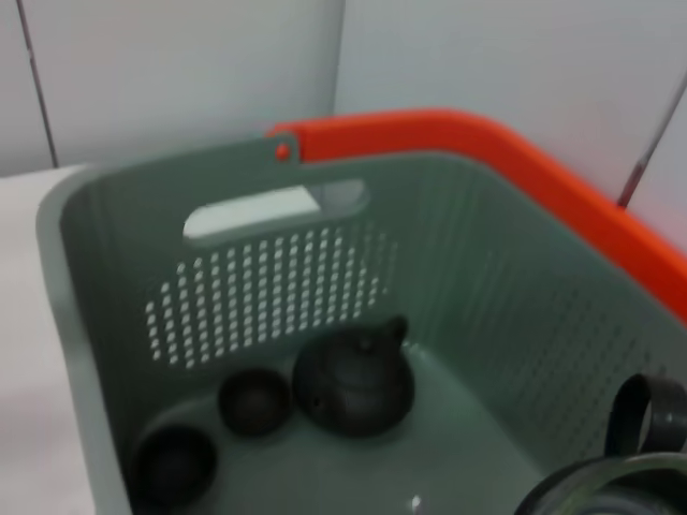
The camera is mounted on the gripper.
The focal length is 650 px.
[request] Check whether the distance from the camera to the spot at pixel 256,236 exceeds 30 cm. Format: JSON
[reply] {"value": true}
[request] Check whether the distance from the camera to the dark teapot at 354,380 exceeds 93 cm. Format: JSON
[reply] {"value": false}
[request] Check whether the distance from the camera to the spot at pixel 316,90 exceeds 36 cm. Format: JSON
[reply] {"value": true}
